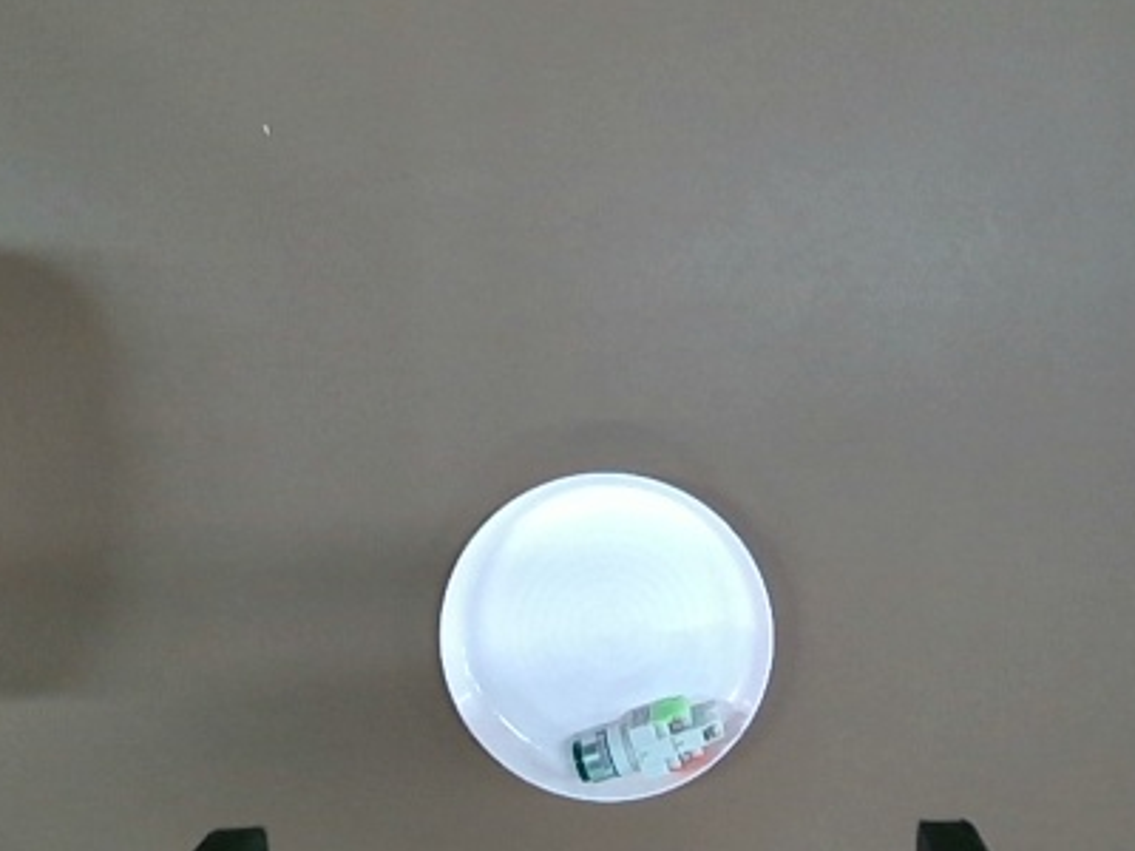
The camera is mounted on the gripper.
Q: Judging by the image, how wide do you think the white plate at x=608, y=597 is?
A: 183 millimeters
